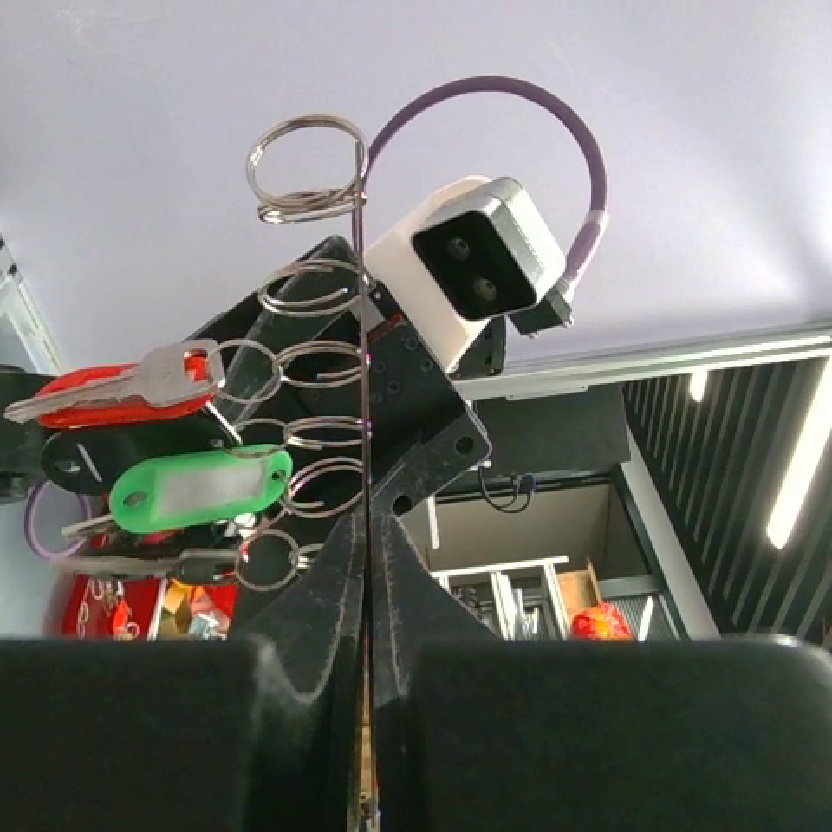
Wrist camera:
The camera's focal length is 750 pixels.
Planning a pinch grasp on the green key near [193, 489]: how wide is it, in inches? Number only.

0.8

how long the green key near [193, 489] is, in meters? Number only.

0.054

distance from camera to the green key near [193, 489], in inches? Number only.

8.4

